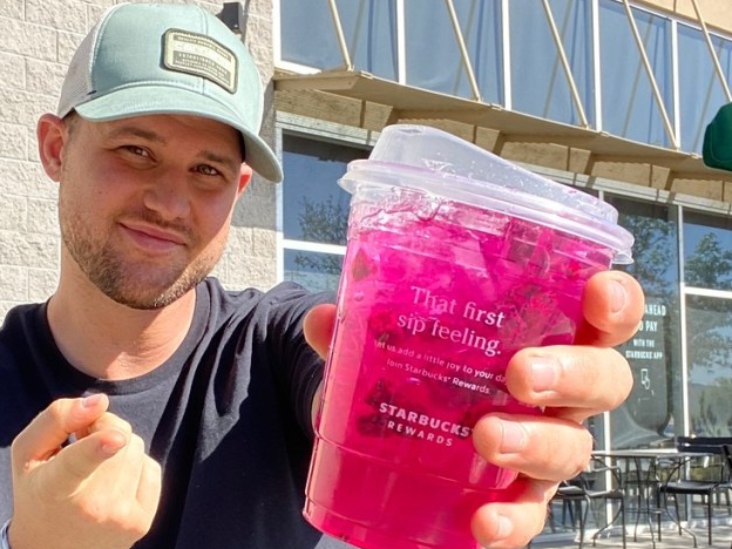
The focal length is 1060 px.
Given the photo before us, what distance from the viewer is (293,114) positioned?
8.24 m

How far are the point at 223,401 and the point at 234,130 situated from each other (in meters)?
0.39

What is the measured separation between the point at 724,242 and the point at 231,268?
21.5 feet

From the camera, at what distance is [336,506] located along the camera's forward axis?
1041 mm

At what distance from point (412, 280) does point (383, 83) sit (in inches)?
271

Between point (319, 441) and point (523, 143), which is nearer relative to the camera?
point (319, 441)

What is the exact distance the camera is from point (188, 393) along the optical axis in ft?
5.07

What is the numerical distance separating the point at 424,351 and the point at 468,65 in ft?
26.5

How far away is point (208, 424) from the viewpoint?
151 cm

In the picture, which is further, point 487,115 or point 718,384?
point 718,384

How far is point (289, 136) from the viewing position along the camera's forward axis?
8.27 metres

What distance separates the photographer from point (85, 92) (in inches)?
56.8

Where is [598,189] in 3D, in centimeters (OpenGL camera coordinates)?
(226, 82, -1061)

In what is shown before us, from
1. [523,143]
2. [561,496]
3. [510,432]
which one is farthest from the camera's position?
[523,143]

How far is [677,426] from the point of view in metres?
10.9

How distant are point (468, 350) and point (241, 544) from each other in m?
0.63

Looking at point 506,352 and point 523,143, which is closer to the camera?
point 506,352

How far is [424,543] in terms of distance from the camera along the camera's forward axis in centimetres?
102

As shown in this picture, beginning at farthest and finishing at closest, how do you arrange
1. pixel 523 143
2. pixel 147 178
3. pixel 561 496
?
1. pixel 523 143
2. pixel 561 496
3. pixel 147 178

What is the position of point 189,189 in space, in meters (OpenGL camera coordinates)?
(-0.25, 0.12, -1.49)

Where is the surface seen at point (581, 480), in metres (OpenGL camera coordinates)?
(1.79, -1.72, -8.92)

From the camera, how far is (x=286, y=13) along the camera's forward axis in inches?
329

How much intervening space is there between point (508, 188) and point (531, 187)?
3 cm
